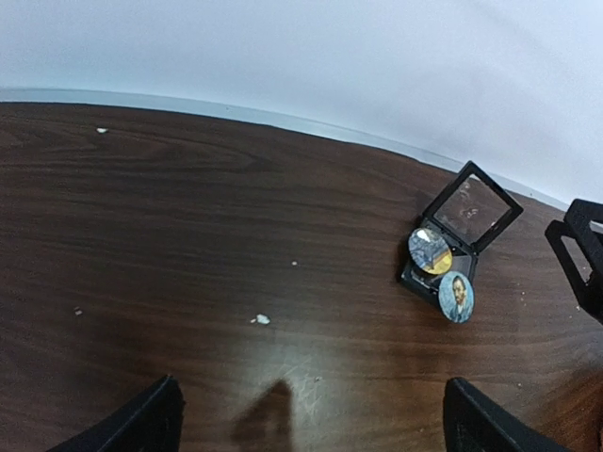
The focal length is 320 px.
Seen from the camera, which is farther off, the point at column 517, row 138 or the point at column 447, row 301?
the point at column 517, row 138
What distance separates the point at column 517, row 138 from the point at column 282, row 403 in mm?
They're about 387 mm apart.
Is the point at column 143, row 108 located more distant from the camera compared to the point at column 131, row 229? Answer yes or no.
yes
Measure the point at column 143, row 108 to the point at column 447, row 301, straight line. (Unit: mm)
Roughly 314 mm in a straight line.
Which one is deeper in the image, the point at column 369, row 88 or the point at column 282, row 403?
Farther: the point at column 369, row 88
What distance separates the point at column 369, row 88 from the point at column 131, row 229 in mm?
Somewhere around 247 mm.
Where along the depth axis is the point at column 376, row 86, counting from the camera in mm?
It's about 282 mm away.
